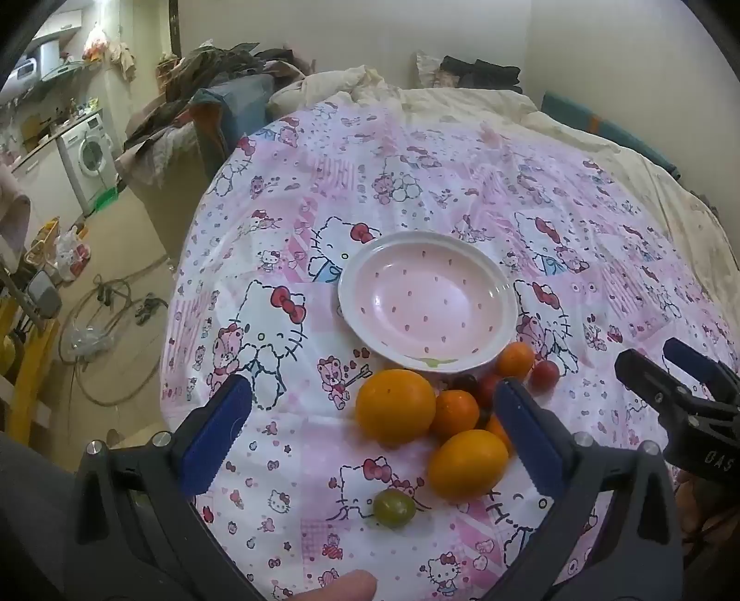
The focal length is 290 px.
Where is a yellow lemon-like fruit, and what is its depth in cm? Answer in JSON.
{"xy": [467, 463], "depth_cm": 16.4}
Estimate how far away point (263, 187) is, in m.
0.43
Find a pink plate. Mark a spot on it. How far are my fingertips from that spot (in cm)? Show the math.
Where the fingertips would meet: pixel (371, 370), depth ≈ 13.1 cm
Pink plate: pixel (428, 301), depth ≈ 32.6 cm
Ahead = object depth − fingertip depth = 32.6 − 13.1 = 19.5 cm
Right of the fingertips ≈ 6.6 cm
Down from the fingertips ≈ -3.0 cm
Total distance = √(ahead² + right² + down²) = √(19.5² + 6.6² + (-3.0)²) = 20.8 cm
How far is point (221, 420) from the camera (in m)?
0.08
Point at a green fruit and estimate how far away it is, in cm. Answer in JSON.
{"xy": [394, 509], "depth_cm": 15.8}
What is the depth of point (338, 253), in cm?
35.9
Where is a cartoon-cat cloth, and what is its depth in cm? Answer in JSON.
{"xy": [278, 324], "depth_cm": 26.3}
